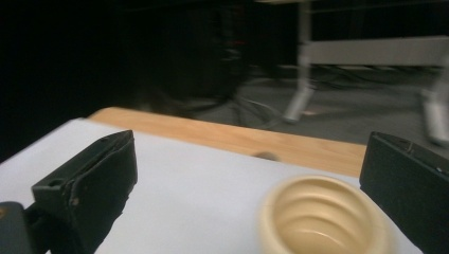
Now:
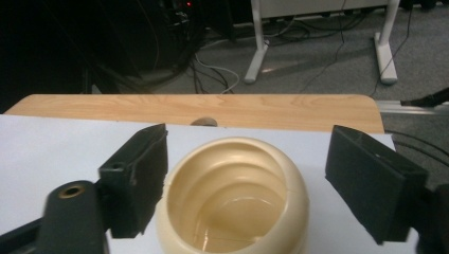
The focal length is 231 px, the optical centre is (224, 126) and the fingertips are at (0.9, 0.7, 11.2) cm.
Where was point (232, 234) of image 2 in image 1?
out of view
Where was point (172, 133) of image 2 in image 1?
[238, 161]
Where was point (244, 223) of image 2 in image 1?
out of view
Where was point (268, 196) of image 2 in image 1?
[339, 236]
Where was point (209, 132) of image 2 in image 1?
[276, 166]
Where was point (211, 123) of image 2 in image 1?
[274, 158]
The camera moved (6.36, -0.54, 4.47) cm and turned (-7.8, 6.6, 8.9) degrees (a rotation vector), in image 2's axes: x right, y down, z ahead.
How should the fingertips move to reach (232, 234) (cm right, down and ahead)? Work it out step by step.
Same point in image 1: out of view, so can't triangulate
Estimated depth: about 22.2 cm
Right of the camera = (x - centre x) * depth / focal length = (232 - 224) * 22.2 / 231 = 0.8 cm
Down from the camera = (y - centre y) * depth / focal length = (234 - 126) * 22.2 / 231 = 10.4 cm
From the fingertips = (right, down, depth) - fingertips = (0.8, 10.4, 22.2) - (0.9, 0.7, 11.2) = (-0.1, 9.7, 11.0) cm
Between the fingers? no
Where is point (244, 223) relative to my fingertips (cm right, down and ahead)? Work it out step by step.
Same point in image 1: out of view, so can't triangulate
Estimated depth: about 22.6 cm
Right of the camera = (x - centre x) * depth / focal length = (244 - 224) * 22.6 / 231 = 2.0 cm
Down from the camera = (y - centre y) * depth / focal length = (223 - 126) * 22.6 / 231 = 9.5 cm
From the fingertips = (right, down, depth) - fingertips = (2.0, 9.5, 22.6) - (0.9, 0.7, 11.2) = (1.1, 8.8, 11.4) cm
Between the fingers? no
